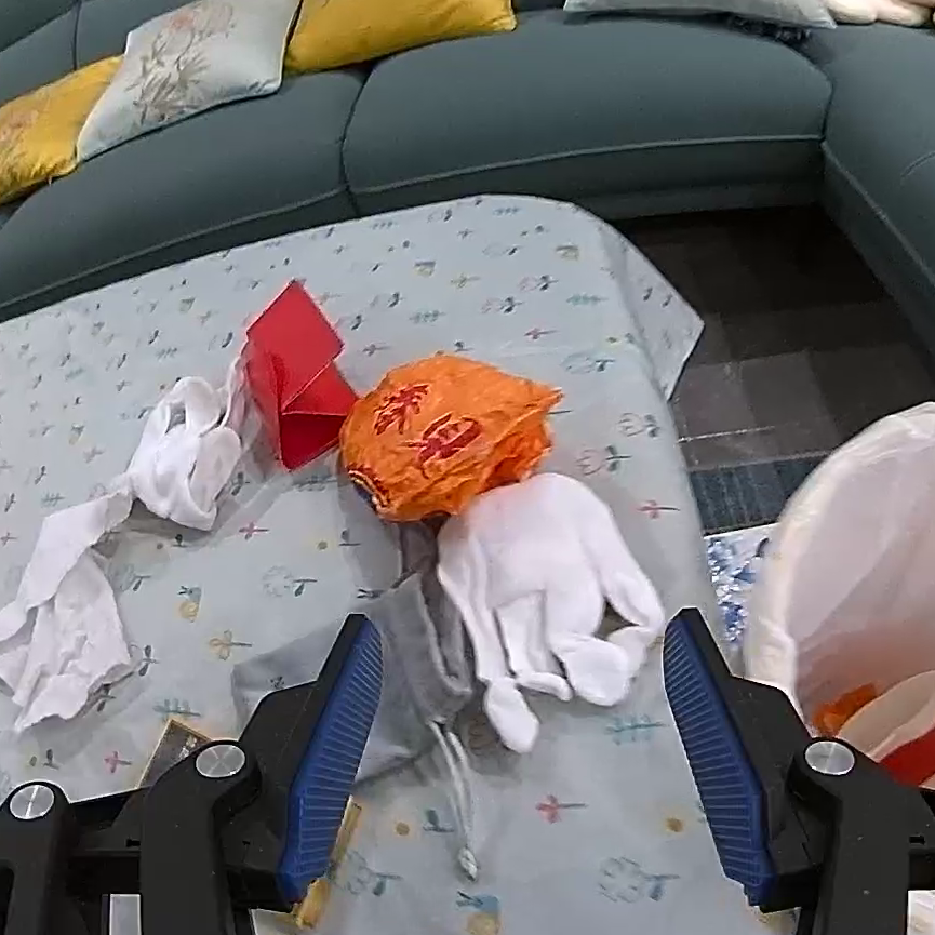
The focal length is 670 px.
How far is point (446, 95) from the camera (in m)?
0.819
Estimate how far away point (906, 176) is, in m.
0.631
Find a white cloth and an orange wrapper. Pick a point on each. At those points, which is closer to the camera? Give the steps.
White cloth: at (538, 560), depth ≈ 25.5 cm
Orange wrapper: at (449, 428), depth ≈ 29.0 cm
Compare the depths: 25.5 < 29.0
Closer to the camera: white cloth
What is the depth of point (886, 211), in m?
0.671
